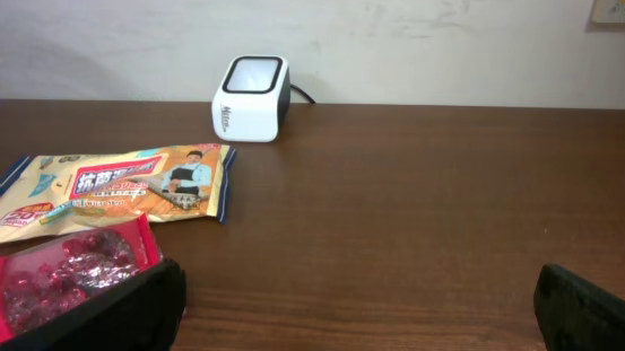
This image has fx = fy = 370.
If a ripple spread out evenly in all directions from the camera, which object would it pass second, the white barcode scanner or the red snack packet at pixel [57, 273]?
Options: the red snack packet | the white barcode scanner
the white barcode scanner
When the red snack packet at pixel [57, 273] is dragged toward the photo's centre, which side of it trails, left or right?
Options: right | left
left
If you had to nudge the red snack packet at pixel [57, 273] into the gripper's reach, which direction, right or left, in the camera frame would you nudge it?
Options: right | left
right
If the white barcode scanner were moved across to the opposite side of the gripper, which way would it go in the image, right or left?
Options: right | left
right
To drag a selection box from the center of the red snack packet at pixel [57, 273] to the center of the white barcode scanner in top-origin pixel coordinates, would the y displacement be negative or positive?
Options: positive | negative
negative
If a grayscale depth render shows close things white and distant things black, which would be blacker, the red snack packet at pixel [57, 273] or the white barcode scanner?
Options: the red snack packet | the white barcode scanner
the white barcode scanner
